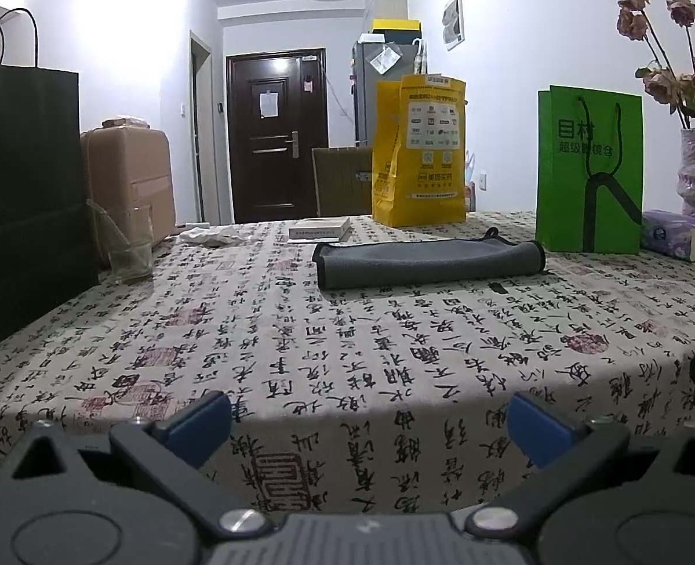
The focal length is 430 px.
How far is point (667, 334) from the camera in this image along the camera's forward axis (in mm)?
326

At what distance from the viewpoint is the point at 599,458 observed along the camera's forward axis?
0.070 metres

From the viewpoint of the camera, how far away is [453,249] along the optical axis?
23.30 inches

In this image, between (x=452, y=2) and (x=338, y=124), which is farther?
(x=338, y=124)

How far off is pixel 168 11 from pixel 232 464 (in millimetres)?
3483

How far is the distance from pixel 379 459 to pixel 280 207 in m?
4.811

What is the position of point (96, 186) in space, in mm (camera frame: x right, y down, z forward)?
(-399, -152, 592)

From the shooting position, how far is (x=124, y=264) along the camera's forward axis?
22.79 inches

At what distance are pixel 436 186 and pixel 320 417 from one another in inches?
26.33

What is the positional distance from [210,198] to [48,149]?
154.64 inches

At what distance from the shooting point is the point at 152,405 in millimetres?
278

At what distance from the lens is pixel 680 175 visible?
68.1 cm

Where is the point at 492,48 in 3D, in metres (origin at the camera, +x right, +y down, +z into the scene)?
(0.711, -1.175, 1.852)

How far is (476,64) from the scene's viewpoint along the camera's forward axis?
2.103m

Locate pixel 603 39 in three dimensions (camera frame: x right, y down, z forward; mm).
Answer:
(782, -766, 1018)

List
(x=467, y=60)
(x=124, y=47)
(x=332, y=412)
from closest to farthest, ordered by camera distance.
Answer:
(x=332, y=412)
(x=467, y=60)
(x=124, y=47)

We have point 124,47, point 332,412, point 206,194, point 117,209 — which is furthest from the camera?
point 206,194

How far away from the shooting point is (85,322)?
432 mm

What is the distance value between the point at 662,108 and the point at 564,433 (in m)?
1.165

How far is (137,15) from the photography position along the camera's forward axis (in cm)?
246.0

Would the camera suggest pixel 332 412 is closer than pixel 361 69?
Yes

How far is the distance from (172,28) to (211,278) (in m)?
3.212

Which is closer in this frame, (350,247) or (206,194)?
(350,247)
